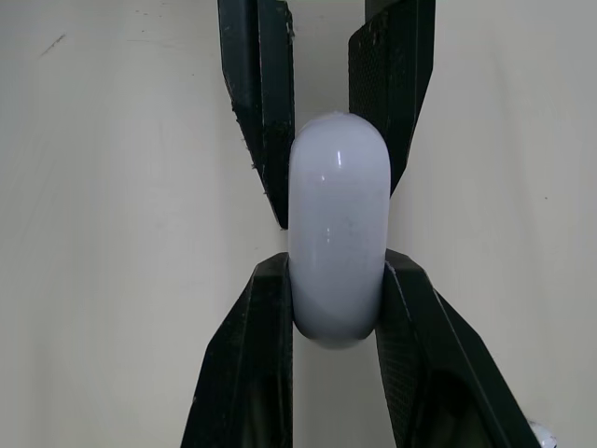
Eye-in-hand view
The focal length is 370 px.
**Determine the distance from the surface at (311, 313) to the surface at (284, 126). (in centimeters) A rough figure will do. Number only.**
4

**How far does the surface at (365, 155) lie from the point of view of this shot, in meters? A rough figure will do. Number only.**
0.07

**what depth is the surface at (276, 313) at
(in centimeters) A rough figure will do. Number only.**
7

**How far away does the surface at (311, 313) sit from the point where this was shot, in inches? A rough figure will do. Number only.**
3

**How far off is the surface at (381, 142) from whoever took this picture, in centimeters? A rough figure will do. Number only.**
8

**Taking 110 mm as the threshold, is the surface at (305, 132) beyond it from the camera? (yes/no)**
no

